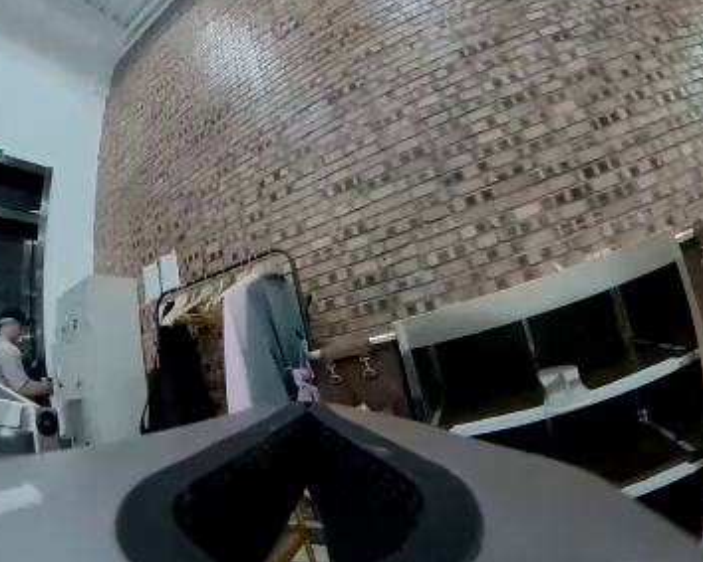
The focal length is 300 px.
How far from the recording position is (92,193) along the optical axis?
2560mm

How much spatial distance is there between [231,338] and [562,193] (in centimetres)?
143.8

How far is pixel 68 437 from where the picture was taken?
1715mm

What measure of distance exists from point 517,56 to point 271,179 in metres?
1.46

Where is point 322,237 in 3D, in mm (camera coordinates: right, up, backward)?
(-142, 218, -1477)

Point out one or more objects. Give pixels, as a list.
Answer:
- shelf board [602, 394]

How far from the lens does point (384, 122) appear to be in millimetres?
1390

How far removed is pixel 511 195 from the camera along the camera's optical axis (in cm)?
116.9

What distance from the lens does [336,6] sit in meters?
1.55

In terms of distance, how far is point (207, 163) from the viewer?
1.84 m

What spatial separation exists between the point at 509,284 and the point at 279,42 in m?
2.10

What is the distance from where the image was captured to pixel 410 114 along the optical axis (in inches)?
52.89

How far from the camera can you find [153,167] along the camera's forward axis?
2.12 m

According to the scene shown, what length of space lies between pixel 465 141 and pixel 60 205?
11.906 feet

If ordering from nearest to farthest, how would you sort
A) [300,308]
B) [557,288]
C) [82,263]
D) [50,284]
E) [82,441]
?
[557,288] < [300,308] < [82,441] < [50,284] < [82,263]

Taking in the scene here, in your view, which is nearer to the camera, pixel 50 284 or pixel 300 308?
pixel 300 308

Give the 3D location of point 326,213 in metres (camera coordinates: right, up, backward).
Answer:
(-0.122, 0.340, -1.475)

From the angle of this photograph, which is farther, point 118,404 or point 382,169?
point 118,404
